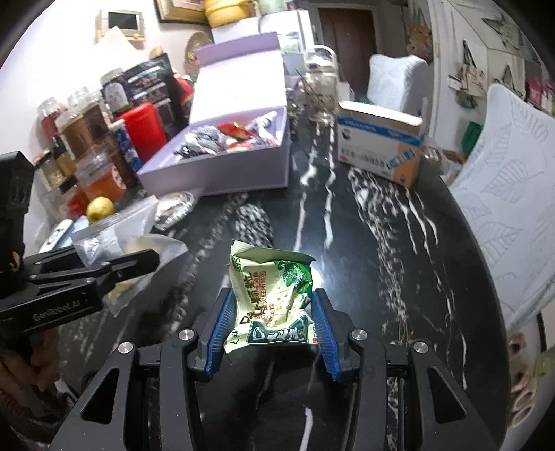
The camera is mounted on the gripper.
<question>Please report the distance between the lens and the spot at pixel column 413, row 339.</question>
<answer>12.0 centimeters</answer>
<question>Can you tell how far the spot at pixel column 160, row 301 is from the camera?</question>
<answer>17.9 centimeters</answer>
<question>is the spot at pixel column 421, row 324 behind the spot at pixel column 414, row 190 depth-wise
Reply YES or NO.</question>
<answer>NO</answer>
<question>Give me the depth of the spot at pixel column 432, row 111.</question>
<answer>128.3 centimeters</answer>
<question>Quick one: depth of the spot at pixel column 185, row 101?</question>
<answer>43.4 centimeters</answer>
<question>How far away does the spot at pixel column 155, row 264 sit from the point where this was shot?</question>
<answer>15.0 centimeters</answer>
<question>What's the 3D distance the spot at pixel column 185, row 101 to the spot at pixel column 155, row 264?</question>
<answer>48.2 centimeters</answer>
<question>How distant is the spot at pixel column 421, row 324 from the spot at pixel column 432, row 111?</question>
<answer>213.4 centimeters</answer>
